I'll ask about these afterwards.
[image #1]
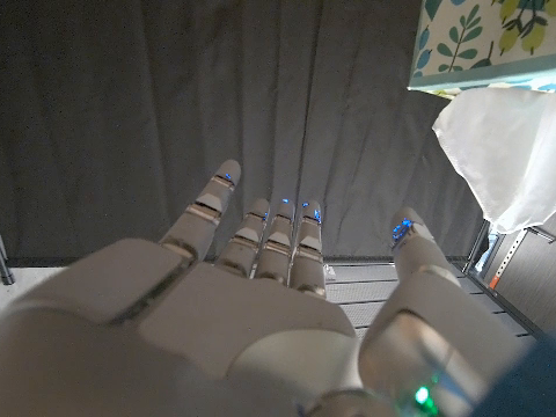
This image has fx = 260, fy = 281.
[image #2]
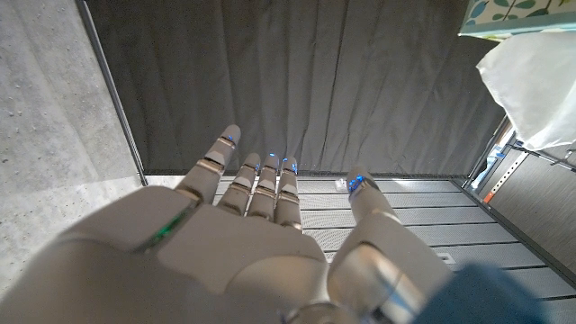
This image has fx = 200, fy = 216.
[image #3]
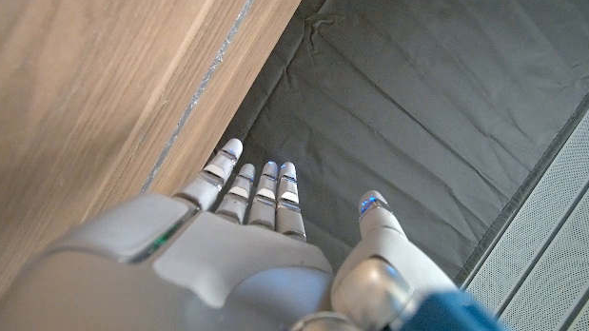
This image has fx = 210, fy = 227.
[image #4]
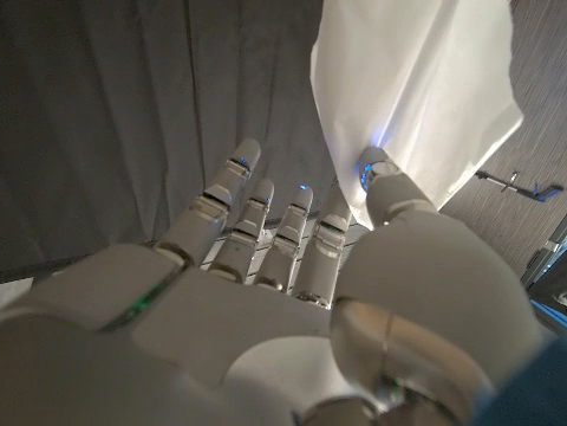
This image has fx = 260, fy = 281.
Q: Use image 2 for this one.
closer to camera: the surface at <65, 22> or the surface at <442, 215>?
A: The surface at <65, 22>
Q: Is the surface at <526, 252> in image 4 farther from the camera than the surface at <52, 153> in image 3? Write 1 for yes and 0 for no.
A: 1
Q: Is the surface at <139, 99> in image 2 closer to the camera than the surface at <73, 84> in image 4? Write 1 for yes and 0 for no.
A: 0
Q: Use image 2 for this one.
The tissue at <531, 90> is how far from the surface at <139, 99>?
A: Roughly 900 millimetres
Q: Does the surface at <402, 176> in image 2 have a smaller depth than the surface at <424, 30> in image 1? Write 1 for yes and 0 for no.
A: 0
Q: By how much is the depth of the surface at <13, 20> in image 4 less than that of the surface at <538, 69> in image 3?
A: 136 millimetres
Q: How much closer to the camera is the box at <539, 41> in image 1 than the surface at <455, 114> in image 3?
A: 482 millimetres
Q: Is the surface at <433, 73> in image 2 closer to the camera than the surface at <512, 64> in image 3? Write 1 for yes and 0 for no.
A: 0
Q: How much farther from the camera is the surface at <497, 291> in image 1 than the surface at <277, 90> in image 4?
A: 866 millimetres
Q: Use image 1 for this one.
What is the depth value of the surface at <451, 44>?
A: Roughly 161 millimetres
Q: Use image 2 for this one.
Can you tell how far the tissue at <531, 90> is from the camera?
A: Roughly 172 millimetres
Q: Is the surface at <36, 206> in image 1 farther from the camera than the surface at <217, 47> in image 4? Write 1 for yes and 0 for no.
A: 1
